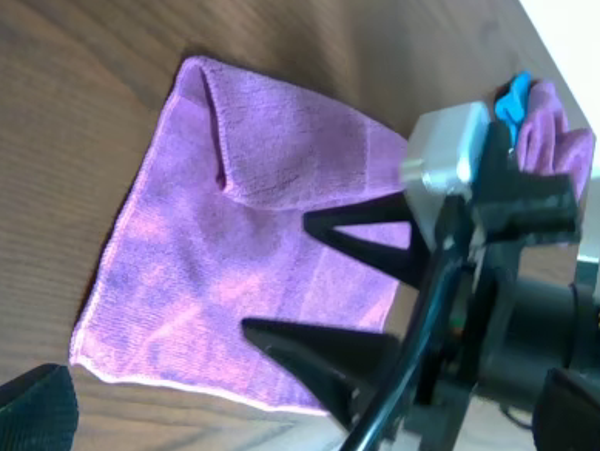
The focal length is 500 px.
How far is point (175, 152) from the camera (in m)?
0.29
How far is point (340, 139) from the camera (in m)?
0.40
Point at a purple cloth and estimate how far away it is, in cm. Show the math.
Position in the image: (262, 153)
Opposite edges: (204, 391), (315, 94)
Size in pixels = sqrt((315 - 204)^2 + (391 - 94)^2) = 317 px
Real size ≈ 22.2 cm
Depth = focal length * real size / size in pixels = 500 * 22.2 / 317 = 35.0 cm
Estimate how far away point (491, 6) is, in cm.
58.9
